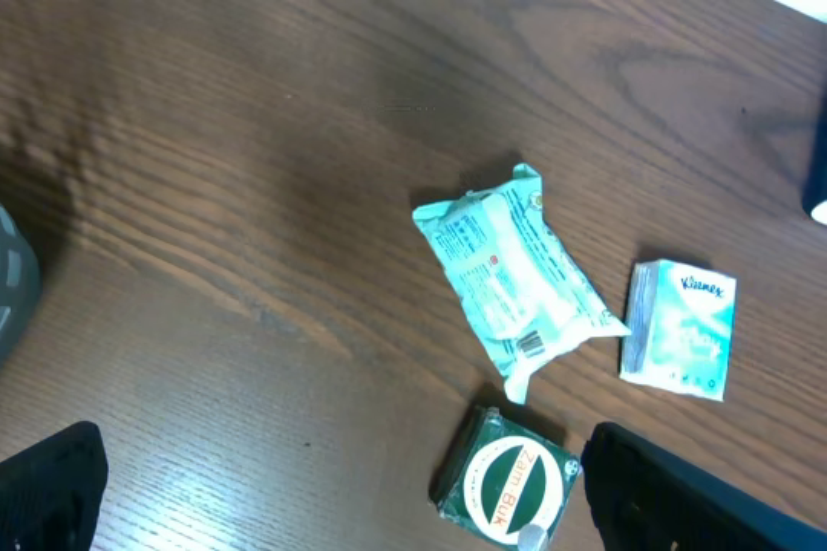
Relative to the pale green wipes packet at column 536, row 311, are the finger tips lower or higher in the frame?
In the frame, the finger tips appear lower than the pale green wipes packet at column 536, row 311.
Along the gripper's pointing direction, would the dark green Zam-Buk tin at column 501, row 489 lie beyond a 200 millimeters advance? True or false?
False
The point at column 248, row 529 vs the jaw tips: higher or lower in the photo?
The point at column 248, row 529 is lower in the photo.
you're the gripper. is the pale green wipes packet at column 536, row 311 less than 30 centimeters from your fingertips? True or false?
True
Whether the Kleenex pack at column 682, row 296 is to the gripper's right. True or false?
True
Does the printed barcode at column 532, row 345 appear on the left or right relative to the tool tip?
Right, as far as I can tell.
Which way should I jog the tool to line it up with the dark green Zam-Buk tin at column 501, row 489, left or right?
Right.
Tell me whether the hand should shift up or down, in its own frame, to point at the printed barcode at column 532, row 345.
To aim directly at the printed barcode at column 532, row 345, the end effector must shift, in its own frame, down.
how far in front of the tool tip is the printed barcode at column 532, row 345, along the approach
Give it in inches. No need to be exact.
Around 6 inches to go.
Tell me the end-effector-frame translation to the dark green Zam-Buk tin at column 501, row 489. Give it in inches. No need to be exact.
Move the gripper 3 inches to the right, 6 inches down and 5 inches forward.
